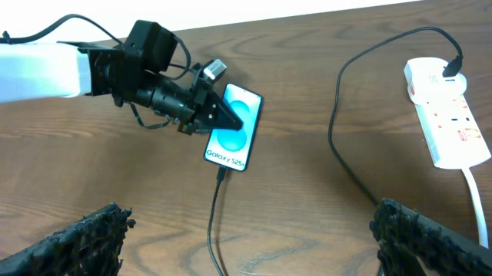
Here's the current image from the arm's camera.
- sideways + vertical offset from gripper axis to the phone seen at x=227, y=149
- Shift 2.9 centimeters to the left and 12.5 centimeters down.
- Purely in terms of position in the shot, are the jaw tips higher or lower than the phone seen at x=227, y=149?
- The jaw tips are lower in the shot.
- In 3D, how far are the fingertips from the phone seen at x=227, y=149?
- It's 33.1 centimeters.
